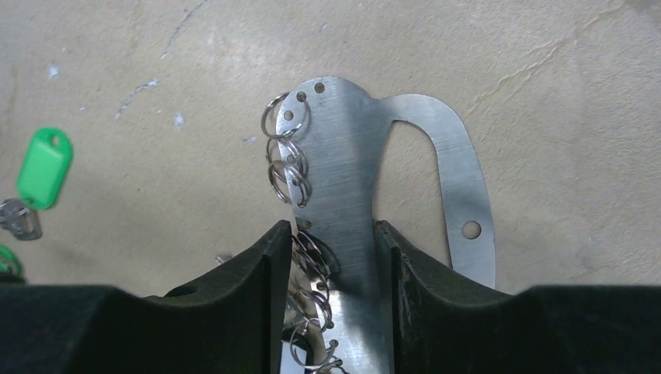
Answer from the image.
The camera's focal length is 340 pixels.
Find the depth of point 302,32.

14.2 centimeters.

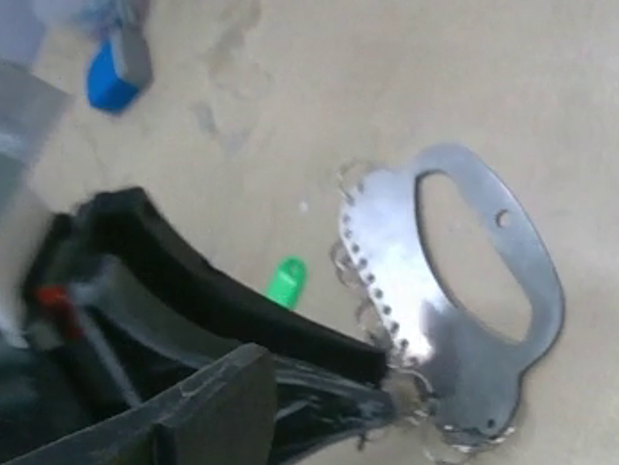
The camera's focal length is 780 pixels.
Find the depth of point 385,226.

38.8 centimeters.

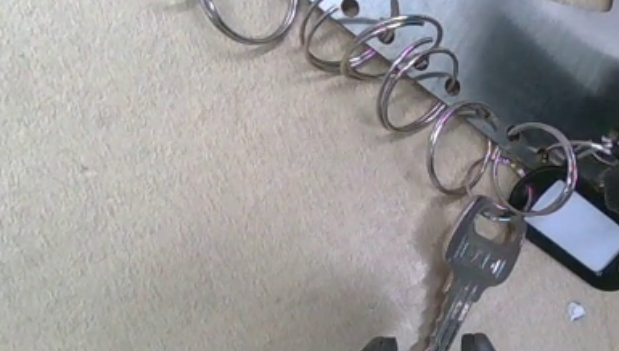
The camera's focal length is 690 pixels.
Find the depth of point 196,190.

15.6 centimeters.

